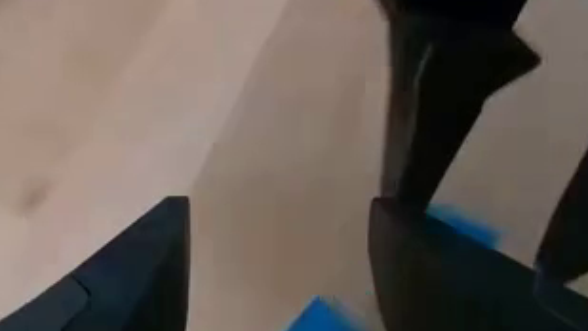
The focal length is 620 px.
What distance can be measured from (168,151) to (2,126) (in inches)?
2.59

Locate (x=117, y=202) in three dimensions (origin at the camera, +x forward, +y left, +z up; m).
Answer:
(0.225, 0.066, -0.014)

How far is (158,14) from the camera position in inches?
10.23

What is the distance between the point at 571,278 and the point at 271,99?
0.12 meters

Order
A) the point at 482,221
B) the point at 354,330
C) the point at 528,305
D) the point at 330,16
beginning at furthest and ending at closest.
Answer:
the point at 330,16, the point at 482,221, the point at 354,330, the point at 528,305

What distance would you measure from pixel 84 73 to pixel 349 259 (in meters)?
0.13

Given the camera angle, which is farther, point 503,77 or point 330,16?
point 330,16

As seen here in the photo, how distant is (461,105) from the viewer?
144 mm

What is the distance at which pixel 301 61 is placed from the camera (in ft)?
0.86

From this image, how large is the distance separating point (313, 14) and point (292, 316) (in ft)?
0.43

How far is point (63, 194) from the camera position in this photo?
8.77 inches

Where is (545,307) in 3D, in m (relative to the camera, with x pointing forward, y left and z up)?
(0.071, -0.027, -0.015)

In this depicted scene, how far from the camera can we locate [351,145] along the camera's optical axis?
251mm

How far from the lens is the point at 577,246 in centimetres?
18.3

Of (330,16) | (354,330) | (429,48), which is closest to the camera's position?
(429,48)

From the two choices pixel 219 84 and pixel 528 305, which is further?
pixel 219 84

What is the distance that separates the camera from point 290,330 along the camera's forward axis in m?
0.20

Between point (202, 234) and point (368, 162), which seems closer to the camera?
point (202, 234)

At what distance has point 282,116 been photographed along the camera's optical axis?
0.25 meters

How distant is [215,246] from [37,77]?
10.1 cm

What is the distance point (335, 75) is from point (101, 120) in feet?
0.32

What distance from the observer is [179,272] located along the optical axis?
95 mm

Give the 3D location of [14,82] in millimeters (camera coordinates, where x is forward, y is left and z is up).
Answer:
(237, 113, 33)
